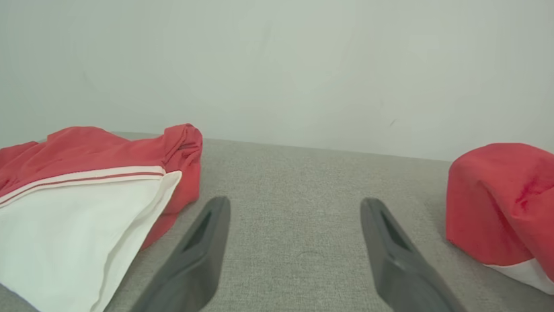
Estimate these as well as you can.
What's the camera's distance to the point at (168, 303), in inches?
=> about 2.7 inches
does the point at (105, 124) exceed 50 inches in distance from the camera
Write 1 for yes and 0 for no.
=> 0
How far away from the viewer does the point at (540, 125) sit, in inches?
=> about 26.5 inches
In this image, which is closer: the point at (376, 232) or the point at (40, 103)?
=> the point at (376, 232)
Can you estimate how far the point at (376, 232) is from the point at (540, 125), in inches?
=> about 30.9 inches
